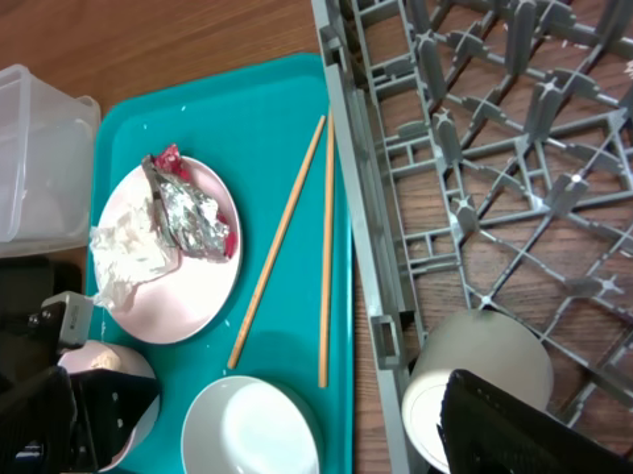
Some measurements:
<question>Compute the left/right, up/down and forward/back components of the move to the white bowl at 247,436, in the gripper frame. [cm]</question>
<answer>left: 0.9 centimeters / down: 24.1 centimeters / forward: 19.2 centimeters</answer>
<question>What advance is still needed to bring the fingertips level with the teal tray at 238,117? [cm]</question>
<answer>35.9 centimeters</answer>
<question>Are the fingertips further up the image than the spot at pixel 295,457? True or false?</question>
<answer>true</answer>
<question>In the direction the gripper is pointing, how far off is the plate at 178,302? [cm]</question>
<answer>28.7 centimeters</answer>
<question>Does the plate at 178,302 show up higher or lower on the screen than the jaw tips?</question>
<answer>higher</answer>
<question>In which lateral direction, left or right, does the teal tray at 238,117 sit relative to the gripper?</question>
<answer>left</answer>
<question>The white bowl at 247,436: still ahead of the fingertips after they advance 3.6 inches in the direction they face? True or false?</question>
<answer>true</answer>
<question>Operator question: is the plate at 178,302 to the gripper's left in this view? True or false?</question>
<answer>true</answer>
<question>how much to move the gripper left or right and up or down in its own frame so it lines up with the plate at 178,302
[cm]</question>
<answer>left: 7.9 centimeters / down: 16.6 centimeters</answer>
